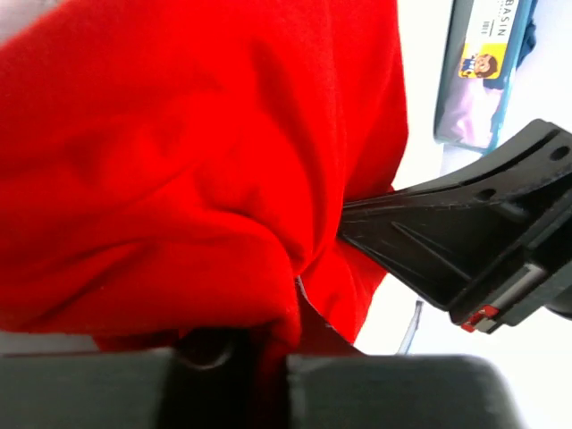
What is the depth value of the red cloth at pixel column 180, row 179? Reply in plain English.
About 4 inches.
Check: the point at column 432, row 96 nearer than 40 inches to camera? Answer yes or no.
Yes.
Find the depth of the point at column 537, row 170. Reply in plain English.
Close to 6 inches.
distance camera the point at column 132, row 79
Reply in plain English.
The depth is 4 inches.
